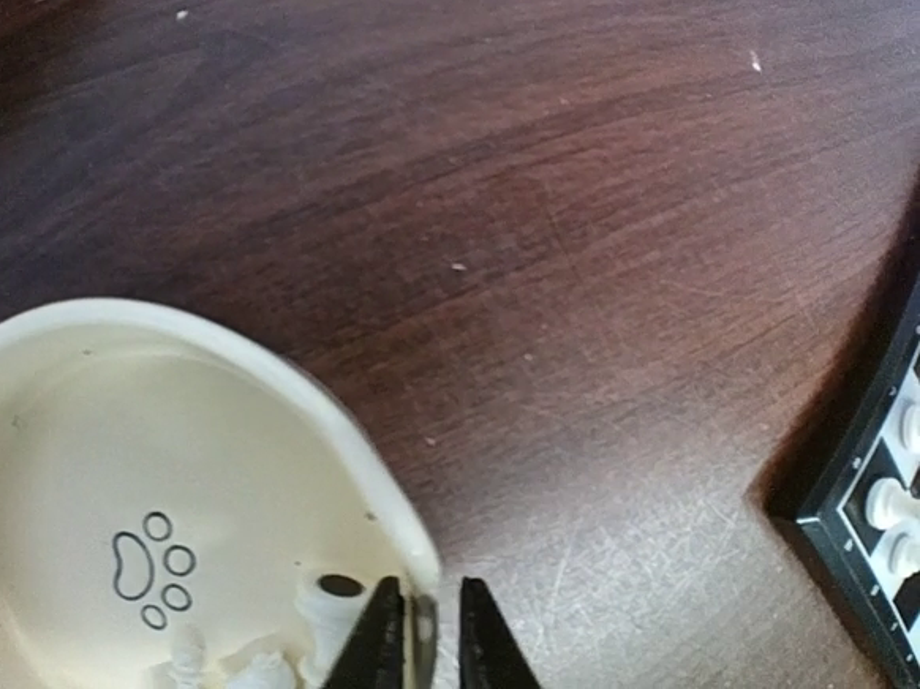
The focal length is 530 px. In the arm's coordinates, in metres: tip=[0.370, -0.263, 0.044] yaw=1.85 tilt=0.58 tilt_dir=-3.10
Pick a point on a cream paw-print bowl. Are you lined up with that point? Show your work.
Cream paw-print bowl: pixel (131, 479)
Spot straight below the gripper: (420, 567)
Error right in the image ≈ -0.069 m
Error up in the image ≈ 0.018 m
Image right, in the arm's axes = (cos(yaw), sin(yaw)) = (cos(1.85), sin(1.85)) = (-0.276, 0.961)
Image up, in the arm's axes = (-sin(yaw), cos(yaw)) = (-0.961, -0.276)
Move = error right * image right + error up * image up = -0.069 * (-0.276, 0.961) + 0.018 * (-0.961, -0.276) = (0.002, -0.071) m
New position = tip + move = (0.370, -0.263) + (0.002, -0.071) = (0.372, -0.334) m
Length of the move = sqrt(0.002^2 + (-0.071)^2) = 0.071 m
Lined up (within 0.02 m)? 0.071 >= 0.02, so no
